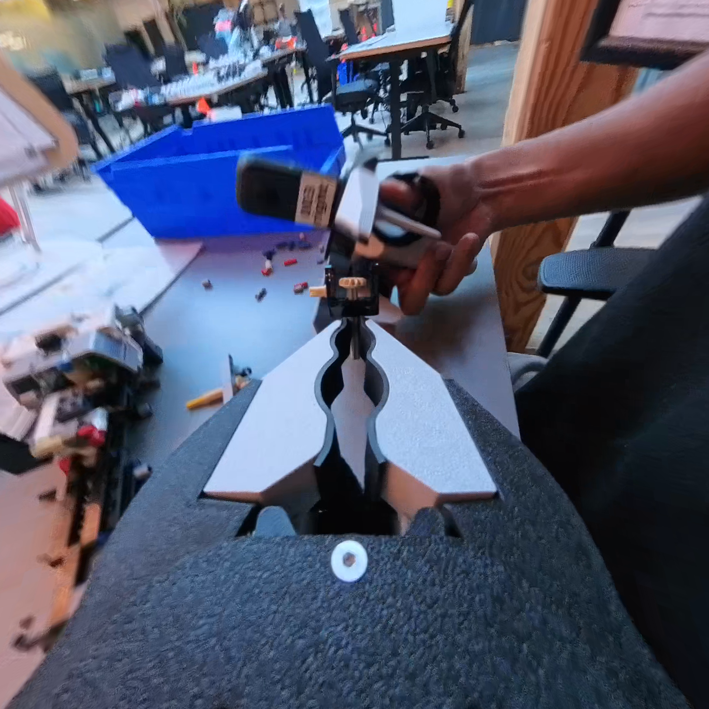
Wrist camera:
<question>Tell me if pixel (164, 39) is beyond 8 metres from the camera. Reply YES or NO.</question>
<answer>NO</answer>
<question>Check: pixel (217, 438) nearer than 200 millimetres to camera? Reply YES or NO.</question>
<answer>YES</answer>
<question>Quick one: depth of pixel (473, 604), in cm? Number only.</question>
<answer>4.5</answer>
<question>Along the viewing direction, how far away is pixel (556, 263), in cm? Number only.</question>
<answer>37.1</answer>
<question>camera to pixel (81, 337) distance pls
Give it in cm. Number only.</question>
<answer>21.2</answer>
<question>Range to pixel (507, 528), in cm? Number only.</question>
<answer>5.8</answer>
